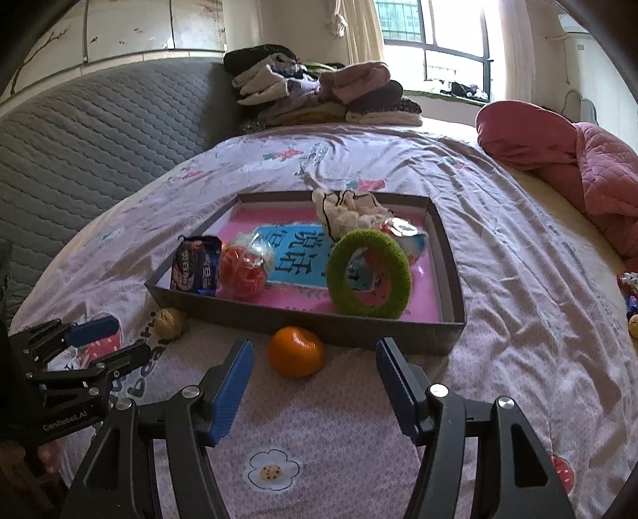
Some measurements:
What depth would a depth sensor at the camera report for the point at column 478, row 366? Measure in cm. Round it.
15cm.

In the actual world, the point at column 350, row 216 is how far from the point at column 333, row 292? Measure in cm. Round it.
9cm.

Give the depth of the point at column 333, row 292 relative to the camera. Measure in cm. Round it.
20cm.

Estimate the distance between the camera and the point at column 350, row 216. Measure in cm. Round it.
25cm.

